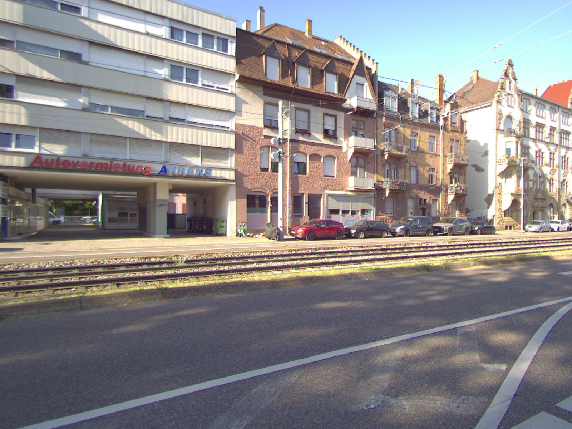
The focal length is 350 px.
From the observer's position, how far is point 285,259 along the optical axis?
13330 mm

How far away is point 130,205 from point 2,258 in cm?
2898

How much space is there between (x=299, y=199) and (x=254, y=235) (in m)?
6.21

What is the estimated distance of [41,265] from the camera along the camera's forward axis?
435 inches

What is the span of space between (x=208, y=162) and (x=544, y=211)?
52.3 m

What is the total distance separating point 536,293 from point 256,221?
23.1 meters

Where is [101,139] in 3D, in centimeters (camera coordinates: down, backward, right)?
(-458, -2310, -1181)

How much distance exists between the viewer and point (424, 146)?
38.4m

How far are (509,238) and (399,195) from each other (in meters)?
13.2

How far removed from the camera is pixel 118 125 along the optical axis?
23.3m

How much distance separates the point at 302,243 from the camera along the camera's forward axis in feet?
63.4

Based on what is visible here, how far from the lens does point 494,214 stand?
4476 centimetres

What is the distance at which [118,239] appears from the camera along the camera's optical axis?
22.0m

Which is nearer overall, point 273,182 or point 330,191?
point 273,182

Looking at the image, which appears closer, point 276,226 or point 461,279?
point 461,279

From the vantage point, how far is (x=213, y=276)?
1014cm

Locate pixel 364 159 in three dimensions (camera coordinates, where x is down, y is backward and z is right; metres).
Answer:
(-5.13, -33.97, 7.58)

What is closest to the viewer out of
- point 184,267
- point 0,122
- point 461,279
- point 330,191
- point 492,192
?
point 461,279

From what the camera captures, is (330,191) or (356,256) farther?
(330,191)

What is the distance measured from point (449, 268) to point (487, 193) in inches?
1634

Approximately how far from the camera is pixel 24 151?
21.0 m

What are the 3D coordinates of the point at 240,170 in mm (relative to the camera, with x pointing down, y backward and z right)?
(-3287, -27574, -3539)

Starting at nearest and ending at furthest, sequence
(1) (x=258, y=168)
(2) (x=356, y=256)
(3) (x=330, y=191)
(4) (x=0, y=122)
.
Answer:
(2) (x=356, y=256), (4) (x=0, y=122), (1) (x=258, y=168), (3) (x=330, y=191)
